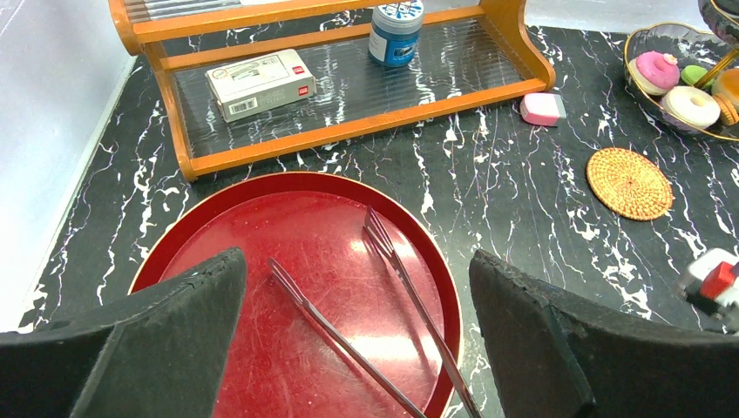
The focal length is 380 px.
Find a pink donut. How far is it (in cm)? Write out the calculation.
Position in the image: (658, 69)
Edge pixels: (636, 65), (679, 74)
Size in the image = √((679 − 636)² + (74 − 65)²) = 44 px
Physical size ≈ 6.0 cm
Distance from the camera = focal length × physical size ÷ size in the image = 380 × 6.0 ÷ 44 = 51.8 cm
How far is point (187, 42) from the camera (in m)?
0.52
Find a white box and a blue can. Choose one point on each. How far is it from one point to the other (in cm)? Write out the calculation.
White box: at (260, 83), depth ≈ 43.0 cm
Blue can: at (398, 16), depth ≈ 45.5 cm
Gap across the image ≈ 18.4 cm
Depth gap = 45.5 − 43.0 = 2.5 cm
Total distance = √(gap across the image² + depth gap²) = √(18.4² + 2.5²) = 18.6 cm
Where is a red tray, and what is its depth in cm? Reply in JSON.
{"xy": [288, 215], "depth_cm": 40.6}
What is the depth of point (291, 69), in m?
0.44
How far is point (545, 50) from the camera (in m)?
0.59
